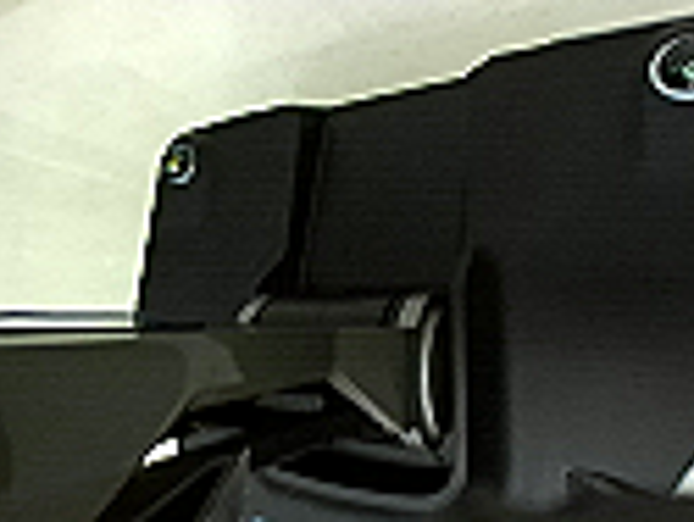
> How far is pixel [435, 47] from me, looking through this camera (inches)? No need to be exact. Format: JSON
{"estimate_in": 32}
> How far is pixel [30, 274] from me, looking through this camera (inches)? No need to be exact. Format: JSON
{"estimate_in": 49}
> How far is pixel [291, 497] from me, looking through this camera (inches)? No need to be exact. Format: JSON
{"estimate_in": 17}
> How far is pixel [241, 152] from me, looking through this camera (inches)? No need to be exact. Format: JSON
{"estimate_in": 24}
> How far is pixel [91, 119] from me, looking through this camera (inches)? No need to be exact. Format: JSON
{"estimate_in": 47}
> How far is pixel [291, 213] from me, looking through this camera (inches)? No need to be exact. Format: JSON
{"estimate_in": 22}
